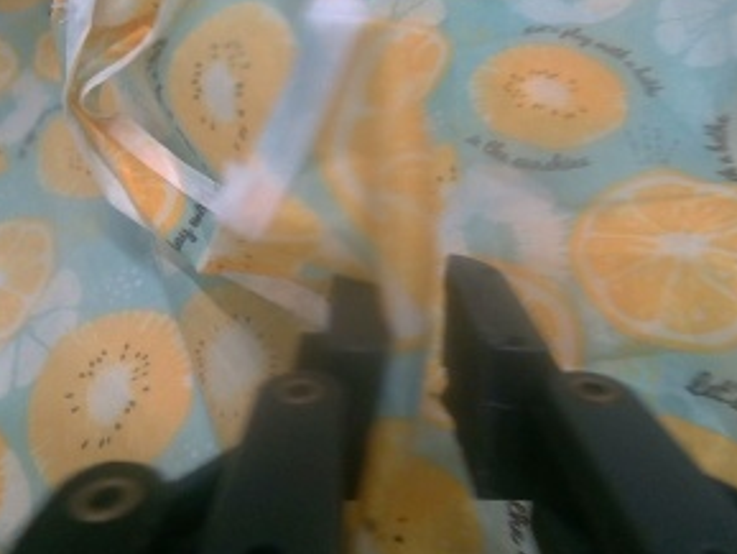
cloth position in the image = (246, 208)
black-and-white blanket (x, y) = No black-and-white blanket visible
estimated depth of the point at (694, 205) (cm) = 16
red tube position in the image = No red tube visible
